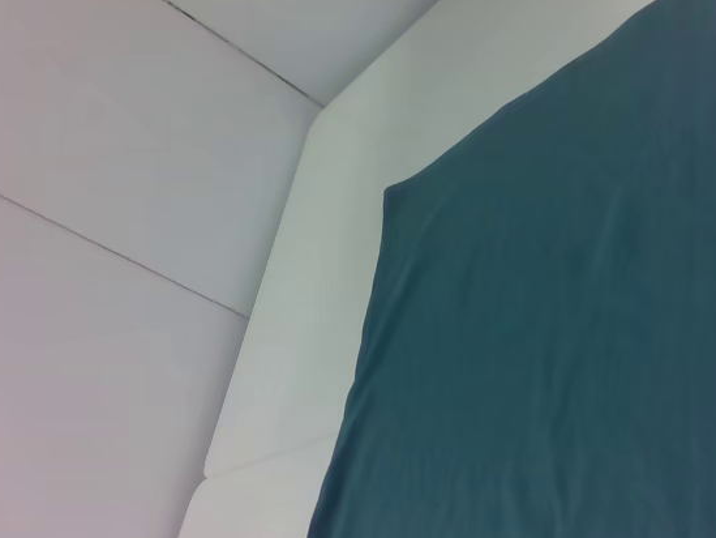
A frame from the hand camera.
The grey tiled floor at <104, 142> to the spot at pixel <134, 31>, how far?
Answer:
around 19.0 centimeters
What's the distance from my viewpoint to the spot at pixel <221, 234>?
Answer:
around 112.1 centimeters
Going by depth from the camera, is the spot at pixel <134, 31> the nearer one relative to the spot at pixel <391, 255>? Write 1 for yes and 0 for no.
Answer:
0
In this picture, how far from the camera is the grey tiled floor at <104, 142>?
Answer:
around 107.2 centimeters
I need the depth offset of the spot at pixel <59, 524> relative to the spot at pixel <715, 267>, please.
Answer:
around 43.6 centimeters
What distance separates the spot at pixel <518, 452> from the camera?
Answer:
around 50.4 centimeters
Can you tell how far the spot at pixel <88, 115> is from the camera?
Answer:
around 107.1 centimeters
